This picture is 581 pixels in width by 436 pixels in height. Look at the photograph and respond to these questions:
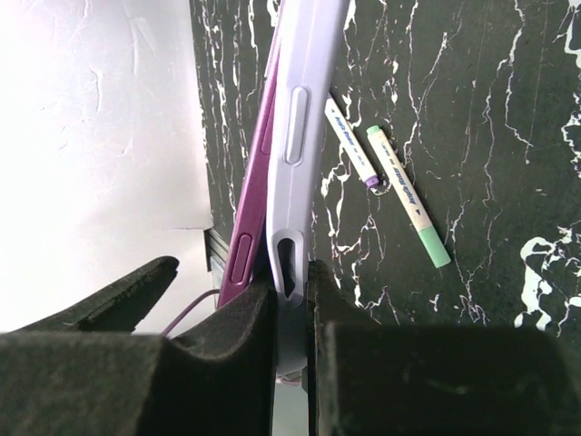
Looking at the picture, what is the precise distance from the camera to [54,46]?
563mm

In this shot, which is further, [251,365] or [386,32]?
[386,32]

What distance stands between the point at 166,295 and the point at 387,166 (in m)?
0.596

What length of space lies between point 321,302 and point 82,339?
68 millimetres

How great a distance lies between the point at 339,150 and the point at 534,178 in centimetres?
18.3

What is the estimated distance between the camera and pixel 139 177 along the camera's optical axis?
0.674m

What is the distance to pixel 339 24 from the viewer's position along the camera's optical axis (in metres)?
0.082

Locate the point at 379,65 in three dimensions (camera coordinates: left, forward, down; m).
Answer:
(-0.069, 0.304, -0.119)

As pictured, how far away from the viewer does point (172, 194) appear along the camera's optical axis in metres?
0.715

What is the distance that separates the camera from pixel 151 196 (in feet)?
2.281

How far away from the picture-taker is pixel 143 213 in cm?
69.9

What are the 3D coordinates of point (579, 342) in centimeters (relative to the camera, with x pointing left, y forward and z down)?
(-16.8, 21.5, 7.3)

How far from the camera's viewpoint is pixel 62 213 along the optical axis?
632 mm

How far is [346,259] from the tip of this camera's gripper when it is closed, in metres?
0.258

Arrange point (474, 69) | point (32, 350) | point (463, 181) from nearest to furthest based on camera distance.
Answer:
point (32, 350)
point (474, 69)
point (463, 181)

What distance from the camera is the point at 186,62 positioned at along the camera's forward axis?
650 millimetres

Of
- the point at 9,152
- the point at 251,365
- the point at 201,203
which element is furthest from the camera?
the point at 201,203

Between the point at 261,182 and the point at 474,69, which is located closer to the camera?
the point at 261,182

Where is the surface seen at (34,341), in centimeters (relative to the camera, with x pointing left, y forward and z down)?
(2.2, 3.5, 1.1)

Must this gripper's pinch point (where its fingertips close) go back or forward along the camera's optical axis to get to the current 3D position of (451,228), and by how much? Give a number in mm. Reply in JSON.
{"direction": "forward", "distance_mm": 128}

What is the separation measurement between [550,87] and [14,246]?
697mm

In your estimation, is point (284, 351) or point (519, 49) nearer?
point (284, 351)

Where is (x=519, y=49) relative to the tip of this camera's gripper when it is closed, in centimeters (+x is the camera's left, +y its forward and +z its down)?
(-12.5, 6.1, -11.3)

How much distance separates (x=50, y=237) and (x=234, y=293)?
631 mm

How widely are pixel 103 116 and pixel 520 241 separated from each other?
23.60 inches

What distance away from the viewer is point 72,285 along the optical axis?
0.673 meters

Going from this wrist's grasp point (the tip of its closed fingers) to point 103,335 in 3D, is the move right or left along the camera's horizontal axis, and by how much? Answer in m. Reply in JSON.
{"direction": "left", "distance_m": 0.018}
